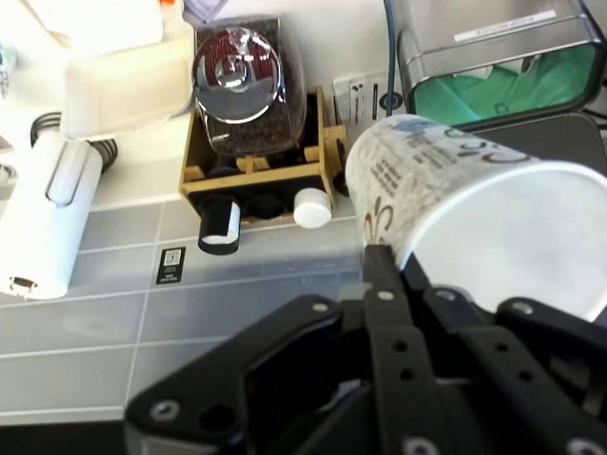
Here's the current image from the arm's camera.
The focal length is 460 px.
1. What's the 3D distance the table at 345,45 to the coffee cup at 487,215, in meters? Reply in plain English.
The vector from the table at 345,45 to the coffee cup at 487,215 has a length of 0.650 meters.
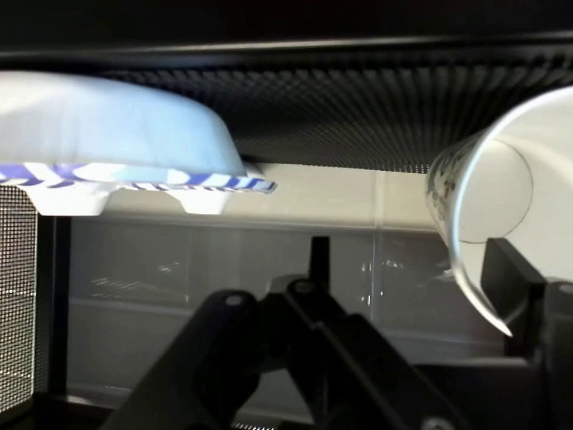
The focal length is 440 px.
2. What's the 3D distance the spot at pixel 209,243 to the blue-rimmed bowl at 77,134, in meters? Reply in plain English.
The vector from the spot at pixel 209,243 to the blue-rimmed bowl at 77,134 has a length of 0.378 meters.
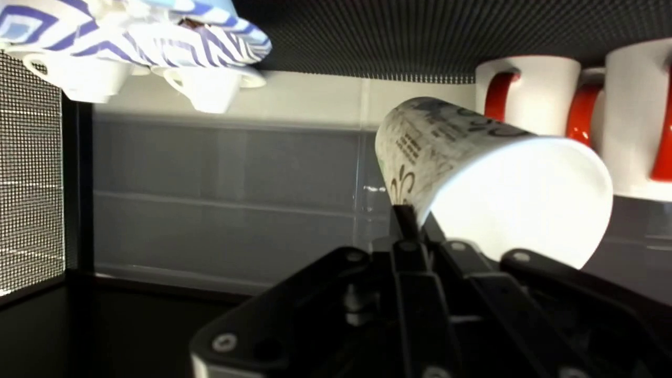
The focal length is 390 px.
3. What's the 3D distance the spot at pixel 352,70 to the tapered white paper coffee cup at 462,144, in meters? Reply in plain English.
The vector from the spot at pixel 352,70 to the tapered white paper coffee cup at 462,144 has a length of 0.302 meters.
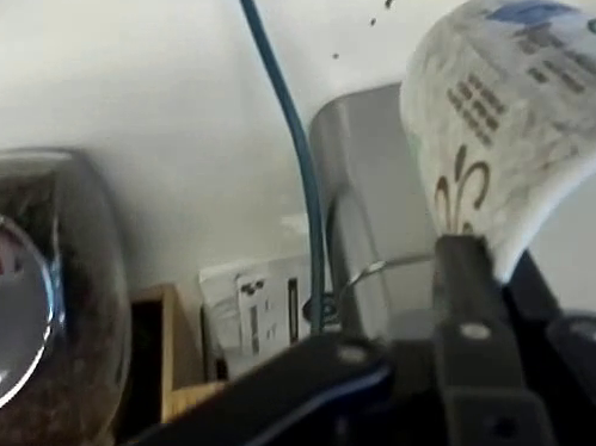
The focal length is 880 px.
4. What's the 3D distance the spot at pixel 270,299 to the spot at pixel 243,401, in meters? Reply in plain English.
The vector from the spot at pixel 270,299 to the spot at pixel 243,401 has a length of 0.636 meters.
